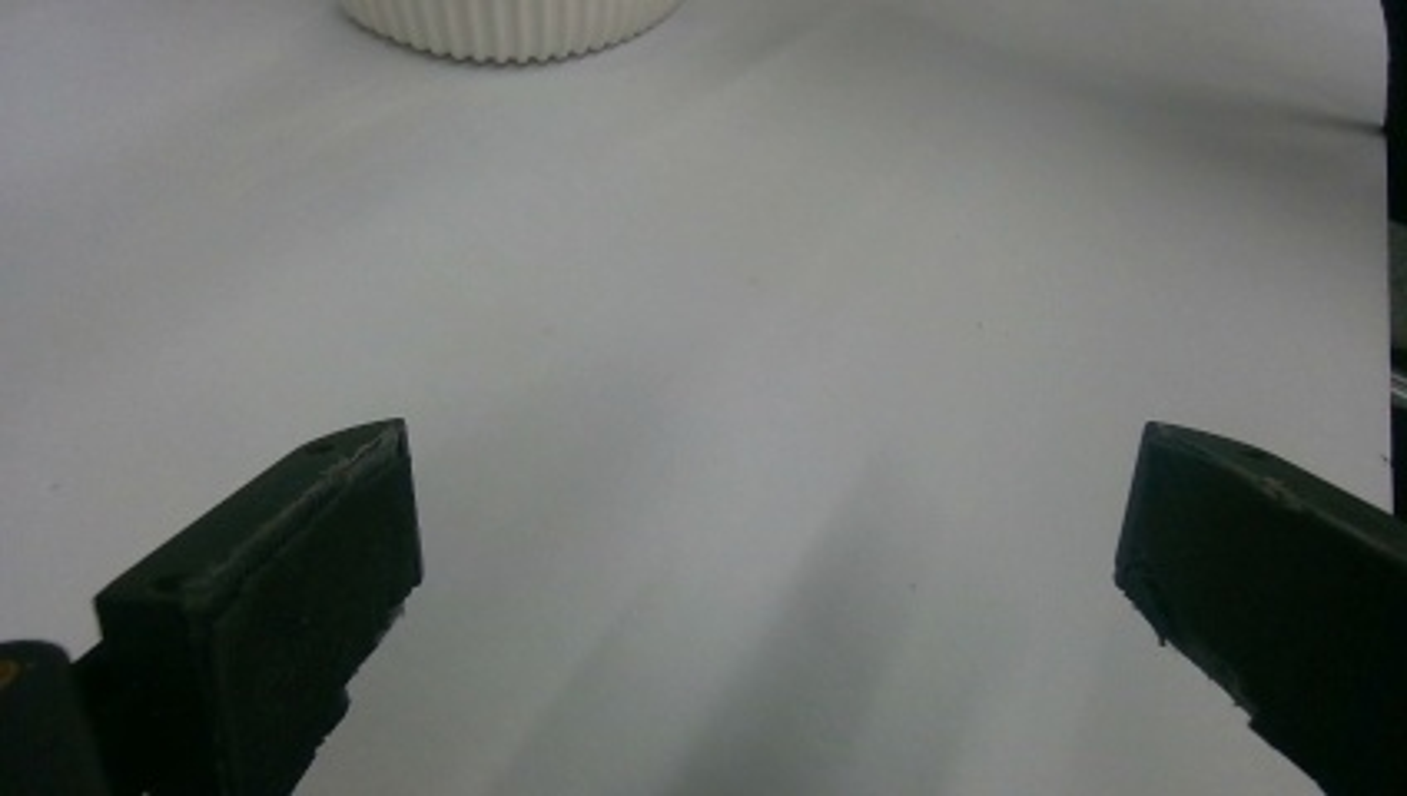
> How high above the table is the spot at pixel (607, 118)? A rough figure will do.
0 cm.
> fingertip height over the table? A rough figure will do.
5 cm.
